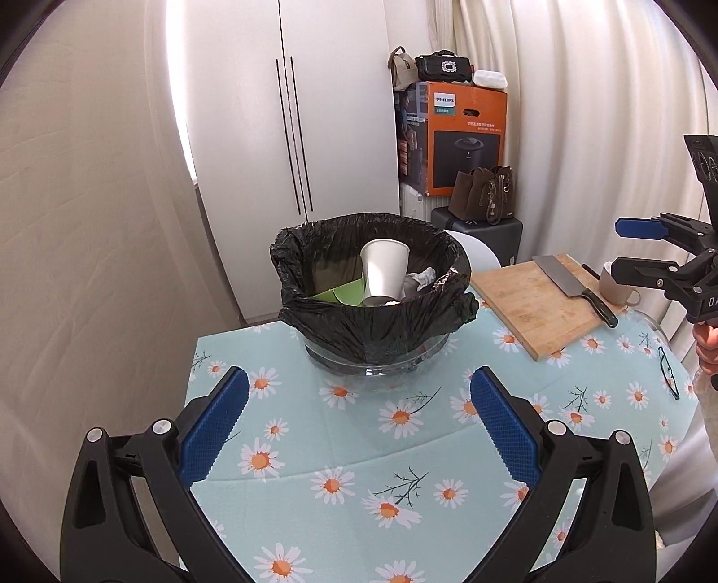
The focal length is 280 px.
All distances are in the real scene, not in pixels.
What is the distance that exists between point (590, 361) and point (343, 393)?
44.9cm

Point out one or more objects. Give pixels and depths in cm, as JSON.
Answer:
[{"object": "bench", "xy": [341, 453], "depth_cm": 31.4}, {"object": "light-blue daisy cloth", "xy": [359, 471], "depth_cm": 29.2}, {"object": "black-lined bin", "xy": [373, 314], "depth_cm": 26.6}, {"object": "white cup", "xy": [384, 271], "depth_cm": 39.9}, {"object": "white wardrobe", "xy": [314, 135], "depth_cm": 112.7}]

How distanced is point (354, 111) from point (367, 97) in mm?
99

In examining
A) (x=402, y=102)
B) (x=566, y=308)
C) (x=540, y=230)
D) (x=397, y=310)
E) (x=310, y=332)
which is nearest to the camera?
(x=397, y=310)

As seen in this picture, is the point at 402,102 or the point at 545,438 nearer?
the point at 545,438

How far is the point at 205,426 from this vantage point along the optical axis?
0.235 ft

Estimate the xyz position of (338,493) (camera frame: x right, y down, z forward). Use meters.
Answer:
(-0.025, 0.245, 0.269)

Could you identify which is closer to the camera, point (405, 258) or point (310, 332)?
point (310, 332)

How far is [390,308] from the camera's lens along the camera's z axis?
26.3 cm

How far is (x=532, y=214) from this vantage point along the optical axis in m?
1.03

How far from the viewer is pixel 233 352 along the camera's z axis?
1.544 feet

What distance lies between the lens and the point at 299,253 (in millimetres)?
380

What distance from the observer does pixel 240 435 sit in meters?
0.34

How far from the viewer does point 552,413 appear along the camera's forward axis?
0.31 metres

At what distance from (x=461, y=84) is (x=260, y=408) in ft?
4.24

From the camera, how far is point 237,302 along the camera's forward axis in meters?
1.52

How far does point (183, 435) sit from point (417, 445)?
323 millimetres

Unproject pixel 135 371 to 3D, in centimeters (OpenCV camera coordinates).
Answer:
(-53.1, 19.2, 47.8)
